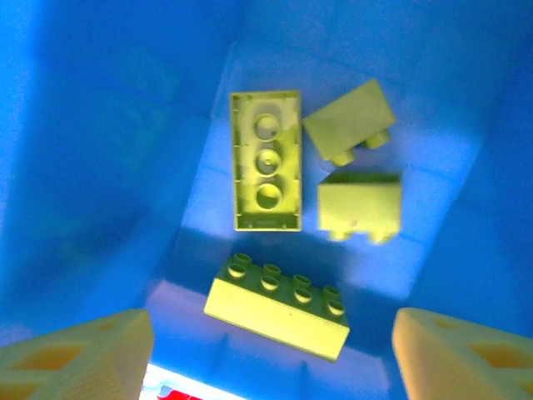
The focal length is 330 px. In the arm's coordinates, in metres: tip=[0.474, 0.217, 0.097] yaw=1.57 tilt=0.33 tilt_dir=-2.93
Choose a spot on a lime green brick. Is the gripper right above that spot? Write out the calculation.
Lime green brick: at (276, 306)
Spot straight below the gripper: (282, 248)
Gap right in the image ~ -0.002 m
Gap up in the image ~ -0.017 m
Image right, in the arm's axes = (cos(yaw), sin(yaw)) = (cos(1.57), sin(1.57)) = (0.001, 1.000)
Image up, in the arm's axes = (-sin(yaw), cos(yaw)) = (-1.000, 0.001)
Move = gap right * image right + gap up * image up = -0.002 * (0.001, 1.000) + (-0.017) * (-1.000, 0.001) = (0.017, -0.002) m
New position = tip + move = (0.474, 0.217) + (0.017, -0.002) = (0.491, 0.215) m
Distance to move = sqrt(0.017**2 + (-0.002)**2) = 0.017 m
Lined up (within 0.02 m)? 0.017 < 0.02, so yes
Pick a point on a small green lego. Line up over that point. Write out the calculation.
Small green lego: at (358, 118)
Spot straight below the gripper: (282, 248)
Gap right in the image ~ 0.031 m
Gap up in the image ~ 0.062 m
Image right, in the arm's axes = (cos(yaw), sin(yaw)) = (cos(1.57), sin(1.57)) = (0.001, 1.000)
Image up, in the arm's axes = (-sin(yaw), cos(yaw)) = (-1.000, 0.001)
Move = gap right * image right + gap up * image up = 0.031 * (0.001, 1.000) + 0.062 * (-1.000, 0.001) = (-0.062, 0.031) m
New position = tip + move = (0.474, 0.217) + (-0.062, 0.031) = (0.412, 0.248) m
Distance to move = sqrt((-0.062)**2 + 0.031**2) = 0.069 m
Already lined up (within 0.02 m)? 0.069 >= 0.02, so no
